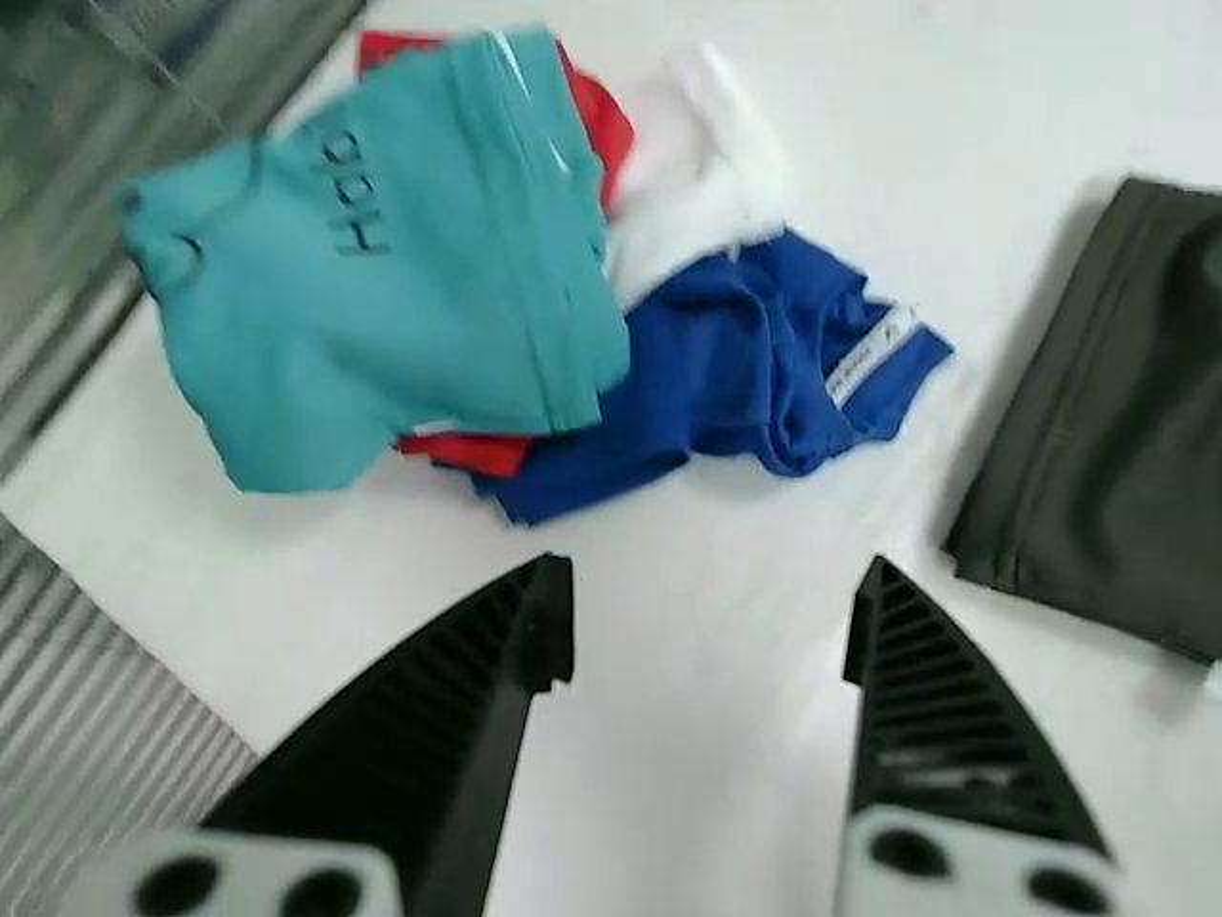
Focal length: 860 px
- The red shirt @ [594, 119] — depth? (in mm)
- 359mm
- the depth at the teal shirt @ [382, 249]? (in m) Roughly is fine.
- 0.31m
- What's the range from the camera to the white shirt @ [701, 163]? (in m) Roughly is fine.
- 0.35m
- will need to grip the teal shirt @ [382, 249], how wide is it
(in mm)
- 163mm
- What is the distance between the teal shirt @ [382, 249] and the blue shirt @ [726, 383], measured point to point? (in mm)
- 132mm
